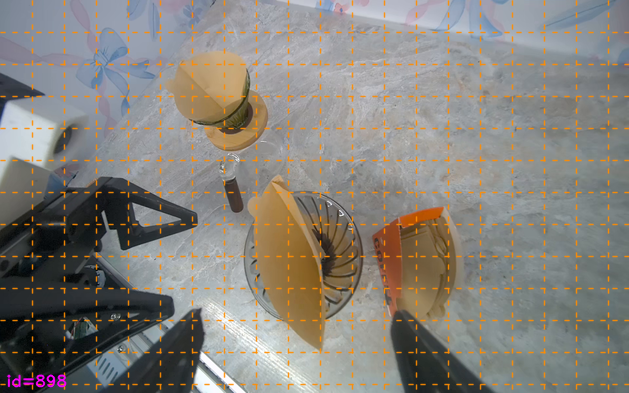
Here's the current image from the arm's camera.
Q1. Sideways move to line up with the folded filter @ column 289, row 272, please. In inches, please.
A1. left 0.2 inches

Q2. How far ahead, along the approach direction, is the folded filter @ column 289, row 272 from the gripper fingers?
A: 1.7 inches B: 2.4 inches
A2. B

